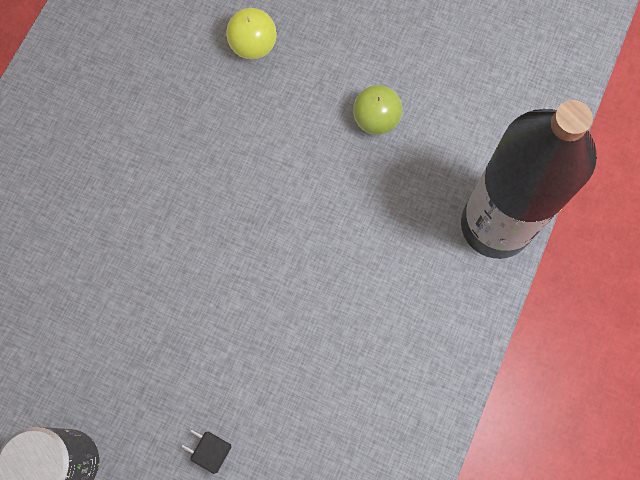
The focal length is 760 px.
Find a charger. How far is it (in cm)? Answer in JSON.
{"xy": [209, 451], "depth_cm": 84.6}
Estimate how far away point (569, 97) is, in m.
0.965
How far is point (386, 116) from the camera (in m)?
0.910
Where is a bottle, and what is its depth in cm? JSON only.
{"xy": [530, 179], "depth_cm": 68.0}
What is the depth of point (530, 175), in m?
0.677
